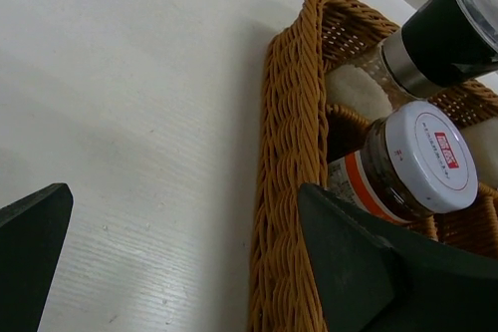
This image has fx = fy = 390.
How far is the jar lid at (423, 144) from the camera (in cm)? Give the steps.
Real size ~ 5.8 cm
Endpoints: (404, 105), (456, 210)
Size in the image = sqrt((456 - 404)**2 + (210 - 105)**2) = 117 px
Distance = focal length * real size / size in the image = 390 * 5.8 / 117 = 19.3 cm
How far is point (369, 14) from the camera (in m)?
0.321
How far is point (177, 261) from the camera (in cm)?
22.0
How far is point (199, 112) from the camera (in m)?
0.272
